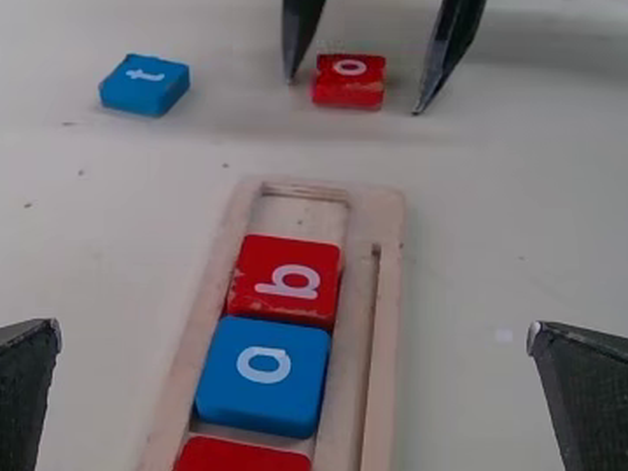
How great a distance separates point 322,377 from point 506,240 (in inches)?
3.53

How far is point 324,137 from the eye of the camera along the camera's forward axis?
27.6 centimetres

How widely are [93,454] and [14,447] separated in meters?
0.083

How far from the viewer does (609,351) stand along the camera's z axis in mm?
86

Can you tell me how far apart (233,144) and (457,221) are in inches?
3.47

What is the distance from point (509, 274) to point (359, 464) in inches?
3.42

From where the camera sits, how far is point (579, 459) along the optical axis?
91 mm

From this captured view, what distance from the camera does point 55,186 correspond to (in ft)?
0.770

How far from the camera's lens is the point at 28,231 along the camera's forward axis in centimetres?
21.4

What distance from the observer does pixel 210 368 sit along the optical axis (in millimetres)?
173

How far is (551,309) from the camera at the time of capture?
8.13 inches

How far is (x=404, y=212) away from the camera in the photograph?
0.770ft

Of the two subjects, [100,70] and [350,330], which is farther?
[100,70]

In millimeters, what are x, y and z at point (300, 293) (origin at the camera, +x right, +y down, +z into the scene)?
(-4, 17, 195)

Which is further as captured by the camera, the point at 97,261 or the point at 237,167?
the point at 237,167

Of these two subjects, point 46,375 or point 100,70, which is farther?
point 100,70

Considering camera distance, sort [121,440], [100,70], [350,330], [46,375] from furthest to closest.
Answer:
[100,70] > [350,330] > [121,440] > [46,375]

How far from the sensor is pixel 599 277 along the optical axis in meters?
0.221

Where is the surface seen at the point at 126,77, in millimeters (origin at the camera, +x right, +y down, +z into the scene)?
(-77, -65, 283)

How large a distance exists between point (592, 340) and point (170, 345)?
12.0cm

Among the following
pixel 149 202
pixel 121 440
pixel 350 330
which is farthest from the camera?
pixel 149 202

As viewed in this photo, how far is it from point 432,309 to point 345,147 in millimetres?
88

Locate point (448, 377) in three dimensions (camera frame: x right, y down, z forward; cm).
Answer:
(3.5, 3.8, 18.4)
